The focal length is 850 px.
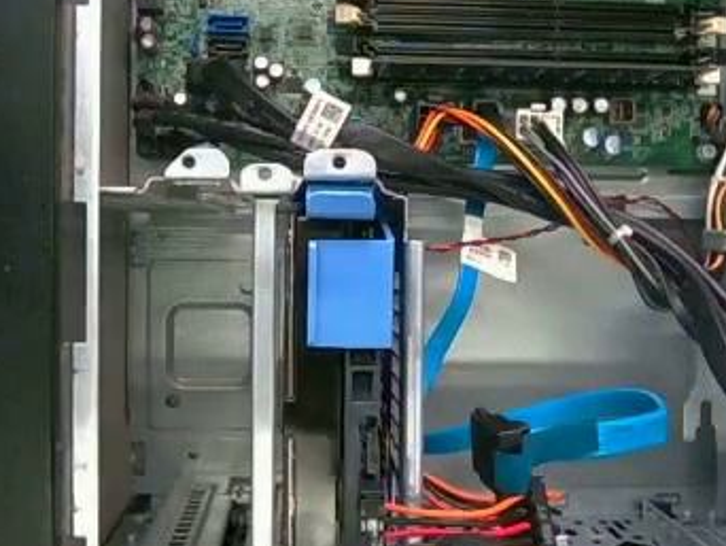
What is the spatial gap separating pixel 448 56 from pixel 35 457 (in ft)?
0.744

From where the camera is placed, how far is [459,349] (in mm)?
367

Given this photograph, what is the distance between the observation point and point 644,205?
0.358 meters

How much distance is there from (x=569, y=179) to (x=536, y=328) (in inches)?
3.56

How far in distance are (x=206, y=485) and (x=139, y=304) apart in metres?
0.079

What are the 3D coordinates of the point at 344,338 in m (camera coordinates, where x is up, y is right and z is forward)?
(-0.016, -0.004, 0.204)

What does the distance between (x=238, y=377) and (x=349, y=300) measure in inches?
6.49

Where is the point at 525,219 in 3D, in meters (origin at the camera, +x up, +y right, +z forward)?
(0.021, 0.063, 0.328)

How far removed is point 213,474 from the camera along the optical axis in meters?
0.357

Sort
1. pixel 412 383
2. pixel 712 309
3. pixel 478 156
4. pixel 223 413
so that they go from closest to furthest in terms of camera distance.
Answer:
pixel 412 383, pixel 712 309, pixel 478 156, pixel 223 413

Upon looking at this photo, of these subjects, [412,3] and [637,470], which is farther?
[637,470]

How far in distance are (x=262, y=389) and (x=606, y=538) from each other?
0.639ft

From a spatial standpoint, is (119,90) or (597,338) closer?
(119,90)

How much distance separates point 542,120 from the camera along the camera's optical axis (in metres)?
0.323

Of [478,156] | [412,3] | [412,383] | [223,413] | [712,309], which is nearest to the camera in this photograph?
[412,383]

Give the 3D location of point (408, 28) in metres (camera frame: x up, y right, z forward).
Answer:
(0.098, 0.018, 0.335)

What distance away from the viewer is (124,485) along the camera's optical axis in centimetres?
32.5

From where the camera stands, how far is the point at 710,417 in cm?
31.8

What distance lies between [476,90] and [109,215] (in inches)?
6.01

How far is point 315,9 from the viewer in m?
0.339

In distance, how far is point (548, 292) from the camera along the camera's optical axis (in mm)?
370

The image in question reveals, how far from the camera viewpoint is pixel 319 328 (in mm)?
204

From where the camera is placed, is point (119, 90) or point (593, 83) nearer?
point (119, 90)
